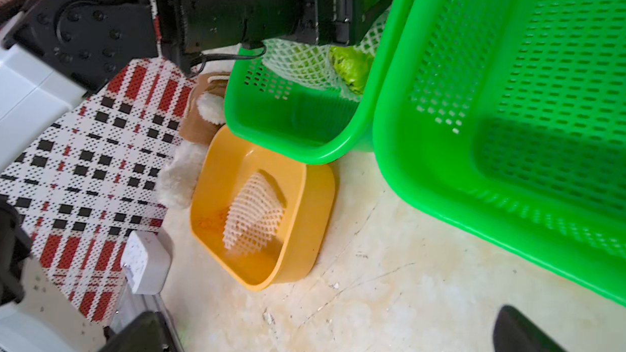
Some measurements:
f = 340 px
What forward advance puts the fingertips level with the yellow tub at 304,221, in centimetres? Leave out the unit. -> 22.6
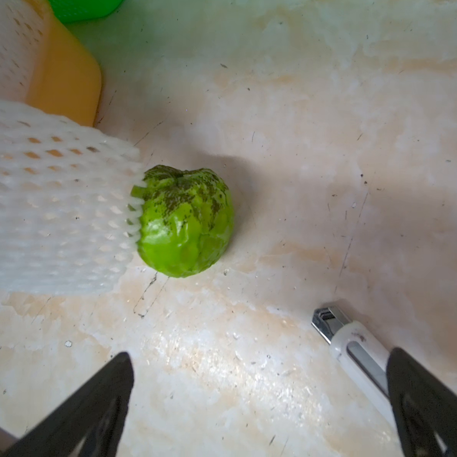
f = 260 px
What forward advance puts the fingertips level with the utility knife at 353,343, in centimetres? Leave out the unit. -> 5.1
